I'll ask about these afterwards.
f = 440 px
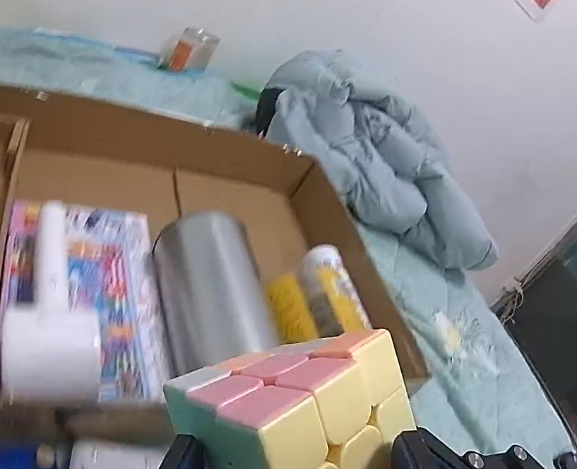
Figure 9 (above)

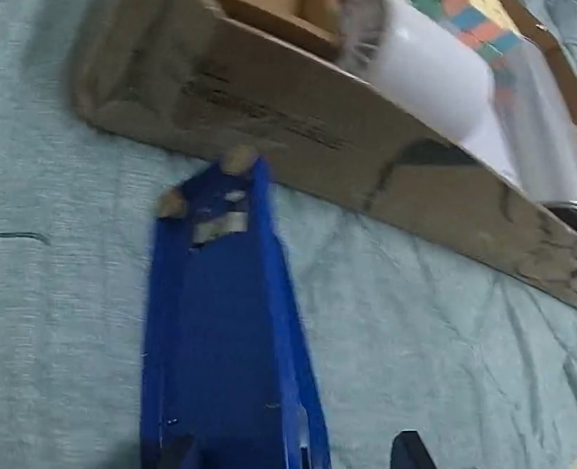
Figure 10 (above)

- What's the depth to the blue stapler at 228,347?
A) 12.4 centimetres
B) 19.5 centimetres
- A) 12.4 centimetres
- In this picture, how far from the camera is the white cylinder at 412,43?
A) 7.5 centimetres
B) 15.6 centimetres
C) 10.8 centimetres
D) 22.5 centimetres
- B) 15.6 centimetres
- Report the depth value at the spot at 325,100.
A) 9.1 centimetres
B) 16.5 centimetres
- B) 16.5 centimetres
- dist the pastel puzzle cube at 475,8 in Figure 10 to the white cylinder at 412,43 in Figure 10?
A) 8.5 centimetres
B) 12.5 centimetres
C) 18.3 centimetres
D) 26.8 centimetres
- B) 12.5 centimetres
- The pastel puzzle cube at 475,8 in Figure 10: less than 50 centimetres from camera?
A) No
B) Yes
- B) Yes
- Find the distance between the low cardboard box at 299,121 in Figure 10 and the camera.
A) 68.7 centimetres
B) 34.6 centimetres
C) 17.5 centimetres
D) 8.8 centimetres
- C) 17.5 centimetres
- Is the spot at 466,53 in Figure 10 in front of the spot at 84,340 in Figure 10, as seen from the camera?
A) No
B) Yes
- A) No
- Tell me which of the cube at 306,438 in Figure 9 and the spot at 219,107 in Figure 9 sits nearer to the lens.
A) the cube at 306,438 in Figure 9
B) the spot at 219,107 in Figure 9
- A) the cube at 306,438 in Figure 9
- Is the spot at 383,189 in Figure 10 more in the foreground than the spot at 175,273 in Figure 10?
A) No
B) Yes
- A) No
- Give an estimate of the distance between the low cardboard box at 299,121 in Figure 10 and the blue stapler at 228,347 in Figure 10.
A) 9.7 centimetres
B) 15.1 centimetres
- A) 9.7 centimetres
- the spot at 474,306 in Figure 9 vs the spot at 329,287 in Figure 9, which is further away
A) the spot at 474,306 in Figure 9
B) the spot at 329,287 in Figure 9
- A) the spot at 474,306 in Figure 9
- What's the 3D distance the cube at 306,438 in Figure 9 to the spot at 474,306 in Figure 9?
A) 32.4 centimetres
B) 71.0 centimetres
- B) 71.0 centimetres
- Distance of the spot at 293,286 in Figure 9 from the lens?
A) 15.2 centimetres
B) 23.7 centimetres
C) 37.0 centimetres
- C) 37.0 centimetres
